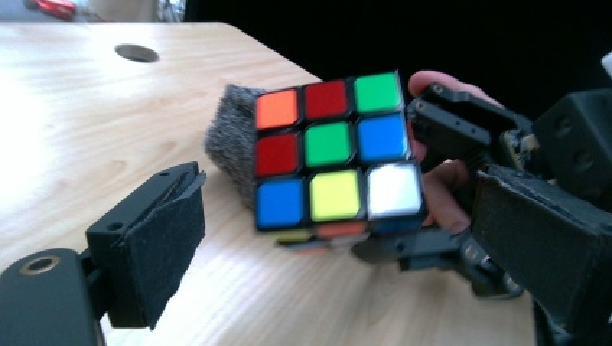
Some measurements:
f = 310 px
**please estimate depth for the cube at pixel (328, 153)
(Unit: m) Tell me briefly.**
The camera sees the cube at pixel (328, 153) at a depth of 0.111 m.

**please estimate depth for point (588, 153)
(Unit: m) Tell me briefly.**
The camera sees point (588, 153) at a depth of 0.143 m.

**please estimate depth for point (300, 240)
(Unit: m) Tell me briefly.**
The camera sees point (300, 240) at a depth of 0.121 m.

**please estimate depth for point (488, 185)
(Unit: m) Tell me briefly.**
The camera sees point (488, 185) at a depth of 0.090 m.

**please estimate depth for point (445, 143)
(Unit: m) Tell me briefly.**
The camera sees point (445, 143) at a depth of 0.172 m.

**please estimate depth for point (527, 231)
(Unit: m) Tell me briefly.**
The camera sees point (527, 231) at a depth of 0.077 m.

